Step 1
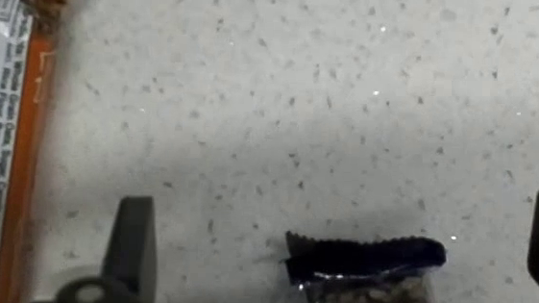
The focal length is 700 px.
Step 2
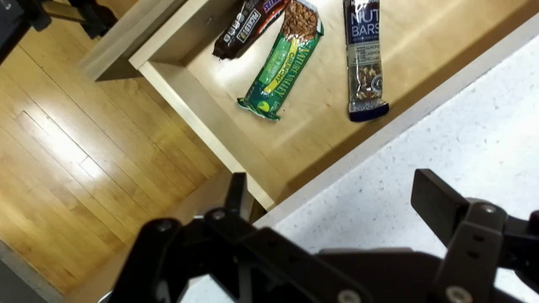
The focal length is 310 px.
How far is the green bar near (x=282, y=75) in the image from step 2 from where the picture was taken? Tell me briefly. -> 343 millimeters, roughly.
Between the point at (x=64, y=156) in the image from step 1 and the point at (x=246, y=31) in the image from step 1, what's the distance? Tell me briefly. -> Approximately 67 millimeters.
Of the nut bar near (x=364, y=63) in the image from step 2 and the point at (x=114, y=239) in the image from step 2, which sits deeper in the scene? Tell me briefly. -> the point at (x=114, y=239) in the image from step 2
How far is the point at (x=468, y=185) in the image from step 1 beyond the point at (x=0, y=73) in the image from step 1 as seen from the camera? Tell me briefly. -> Something like 39 millimeters.
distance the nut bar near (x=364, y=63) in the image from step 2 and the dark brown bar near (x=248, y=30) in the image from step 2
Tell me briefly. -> 132 millimeters or so.
